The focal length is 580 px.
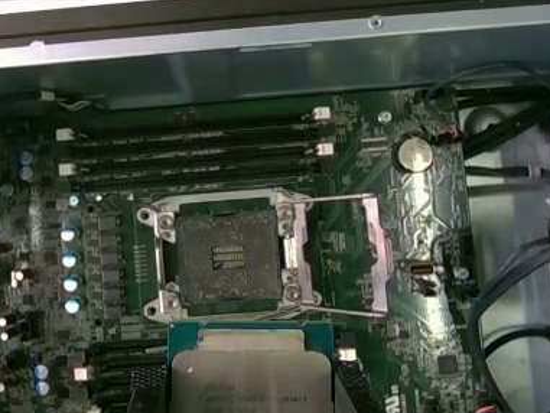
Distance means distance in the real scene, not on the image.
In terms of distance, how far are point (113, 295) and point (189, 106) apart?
11.8 cm

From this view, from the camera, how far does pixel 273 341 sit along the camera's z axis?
0.163 m

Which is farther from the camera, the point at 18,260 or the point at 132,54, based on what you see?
the point at 18,260

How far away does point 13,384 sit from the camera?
324 mm

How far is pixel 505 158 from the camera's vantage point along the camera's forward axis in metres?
0.368

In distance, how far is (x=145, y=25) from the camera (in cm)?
18.6

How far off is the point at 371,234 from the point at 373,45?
111mm

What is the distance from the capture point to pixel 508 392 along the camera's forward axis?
0.365 m

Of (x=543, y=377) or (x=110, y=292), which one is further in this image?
(x=543, y=377)

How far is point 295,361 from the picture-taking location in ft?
0.520

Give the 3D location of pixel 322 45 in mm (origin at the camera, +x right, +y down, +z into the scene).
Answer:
(17, -57, 201)

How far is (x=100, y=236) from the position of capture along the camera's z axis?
0.329 m

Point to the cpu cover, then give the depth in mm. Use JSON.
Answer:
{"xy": [352, 251], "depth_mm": 344}

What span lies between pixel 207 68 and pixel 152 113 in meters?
0.088

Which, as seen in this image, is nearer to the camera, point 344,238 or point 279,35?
point 279,35

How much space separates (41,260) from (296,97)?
0.178 m

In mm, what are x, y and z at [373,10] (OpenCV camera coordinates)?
(33, -66, 192)

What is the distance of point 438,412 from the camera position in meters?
0.348

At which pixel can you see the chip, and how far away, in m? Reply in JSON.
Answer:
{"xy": [247, 410], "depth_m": 0.157}
